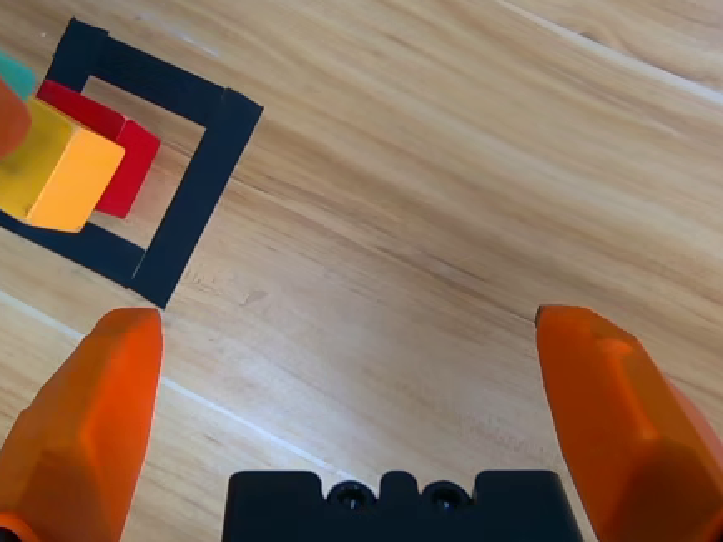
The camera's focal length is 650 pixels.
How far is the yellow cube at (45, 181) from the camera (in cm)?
22.8
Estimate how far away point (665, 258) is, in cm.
27.7
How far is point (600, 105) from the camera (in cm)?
28.0
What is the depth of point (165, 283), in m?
0.298
